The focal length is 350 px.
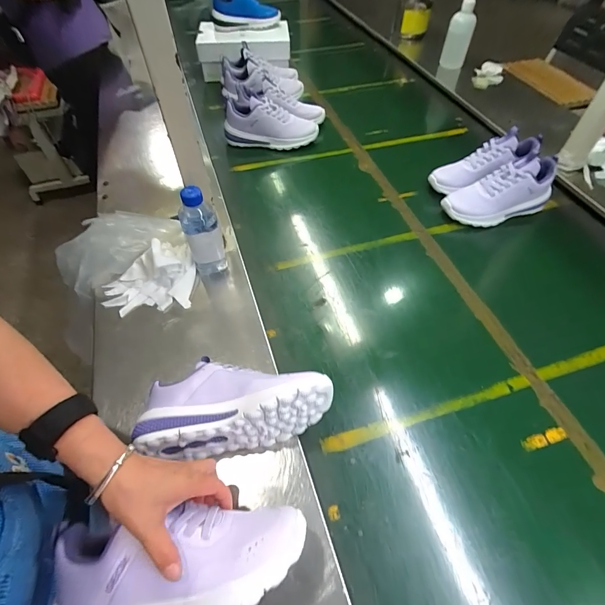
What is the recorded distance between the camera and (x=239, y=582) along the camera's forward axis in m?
0.306

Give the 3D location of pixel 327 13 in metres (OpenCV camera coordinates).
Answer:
(0.096, -1.121, 1.376)

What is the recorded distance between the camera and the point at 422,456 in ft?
1.612

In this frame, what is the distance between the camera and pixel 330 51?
1.168 m

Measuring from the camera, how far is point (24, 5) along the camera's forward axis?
936 millimetres

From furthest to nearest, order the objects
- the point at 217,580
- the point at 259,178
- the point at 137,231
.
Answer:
the point at 259,178 > the point at 137,231 > the point at 217,580

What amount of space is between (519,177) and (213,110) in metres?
0.825

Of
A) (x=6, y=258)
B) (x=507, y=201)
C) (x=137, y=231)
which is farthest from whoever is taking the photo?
(x=6, y=258)

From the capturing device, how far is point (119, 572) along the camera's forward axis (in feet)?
1.022

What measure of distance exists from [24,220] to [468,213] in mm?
1889

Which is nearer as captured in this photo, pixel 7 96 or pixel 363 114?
pixel 363 114

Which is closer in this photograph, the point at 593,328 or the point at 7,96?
the point at 593,328

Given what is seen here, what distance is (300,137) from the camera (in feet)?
2.945

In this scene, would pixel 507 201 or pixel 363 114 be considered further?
pixel 363 114

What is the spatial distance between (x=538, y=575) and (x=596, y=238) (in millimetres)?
684

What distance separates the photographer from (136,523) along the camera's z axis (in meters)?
0.302

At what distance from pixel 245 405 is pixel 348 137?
2.646 feet

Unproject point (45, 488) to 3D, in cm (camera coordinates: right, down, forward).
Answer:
(-33.3, 24.1, 45.9)

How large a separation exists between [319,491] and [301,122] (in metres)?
0.829

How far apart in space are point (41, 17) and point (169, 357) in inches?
42.23

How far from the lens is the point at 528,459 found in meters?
0.506

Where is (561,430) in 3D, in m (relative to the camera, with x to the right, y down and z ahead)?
(0.368, 0.182, 0.504)

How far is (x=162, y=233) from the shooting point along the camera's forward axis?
62.9 cm
